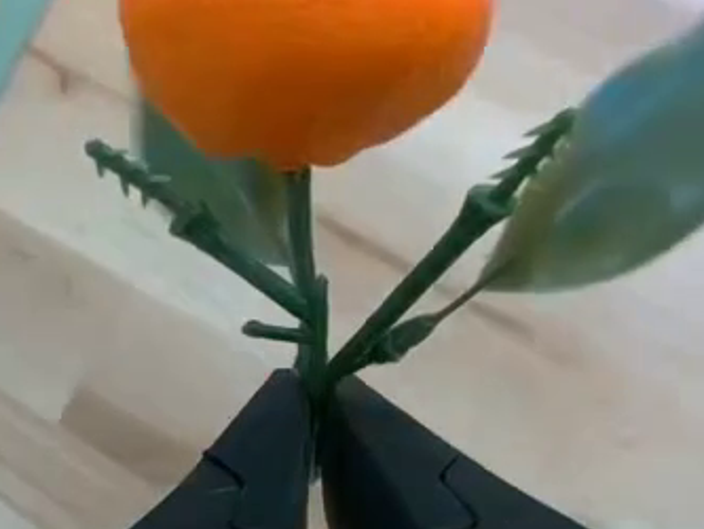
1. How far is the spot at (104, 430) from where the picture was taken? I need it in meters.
approx. 0.177 meters
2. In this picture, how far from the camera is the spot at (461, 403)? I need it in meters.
approx. 0.177 meters
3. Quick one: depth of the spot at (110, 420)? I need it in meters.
approx. 0.178 meters
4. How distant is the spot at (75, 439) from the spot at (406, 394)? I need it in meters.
approx. 0.089 meters
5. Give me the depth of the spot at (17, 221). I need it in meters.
approx. 0.186 meters
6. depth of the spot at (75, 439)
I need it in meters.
approx. 0.177 meters
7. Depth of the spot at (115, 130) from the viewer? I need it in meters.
approx. 0.189 meters
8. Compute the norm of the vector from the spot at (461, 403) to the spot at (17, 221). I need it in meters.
approx. 0.131 meters
